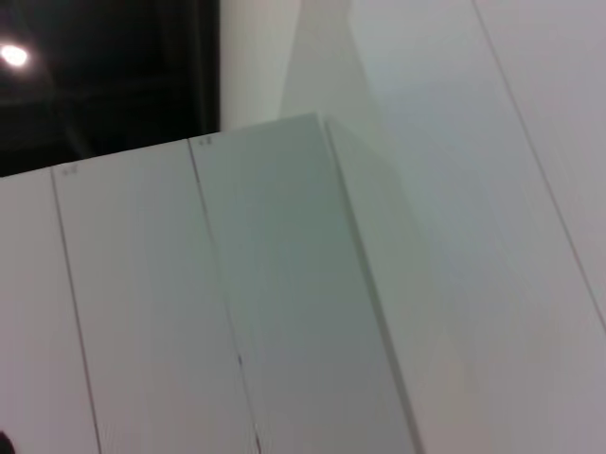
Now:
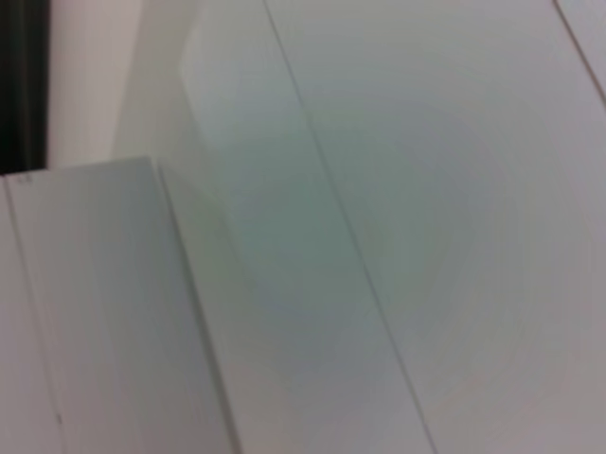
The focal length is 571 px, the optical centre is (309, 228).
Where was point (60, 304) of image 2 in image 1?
[239, 255]
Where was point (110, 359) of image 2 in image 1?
[284, 309]
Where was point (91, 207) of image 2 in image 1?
[263, 165]
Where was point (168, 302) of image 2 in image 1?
[335, 256]
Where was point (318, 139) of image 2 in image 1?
[508, 80]
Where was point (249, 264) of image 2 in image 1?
[421, 219]
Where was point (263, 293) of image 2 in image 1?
[437, 250]
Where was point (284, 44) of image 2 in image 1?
out of view
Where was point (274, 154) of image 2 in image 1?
[452, 101]
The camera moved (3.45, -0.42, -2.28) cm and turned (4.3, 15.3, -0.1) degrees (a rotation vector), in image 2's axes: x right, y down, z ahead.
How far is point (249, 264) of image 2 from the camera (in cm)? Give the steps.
Same point in image 1: (421, 219)
Lens distortion: small
Corrected for the turn = (421, 219) rotated by (-4.3, -15.3, 0.1) degrees = (267, 262)
Shift in x = 267 - 249 = 18 px
Pixels from centre = 267 - 309 = -42 px
Depth = (focal length * move right - pixels from centre * move ahead) / shift = (571 * 3.45 - (-42) * (-2.28)) / 18 = (1969.95 - 95.76) / 18 = 1874.19 / 18 = 104.1 cm
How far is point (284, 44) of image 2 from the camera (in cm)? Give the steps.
Same point in image 1: out of view, so can't triangulate
Estimated depth ~ 82.1 cm
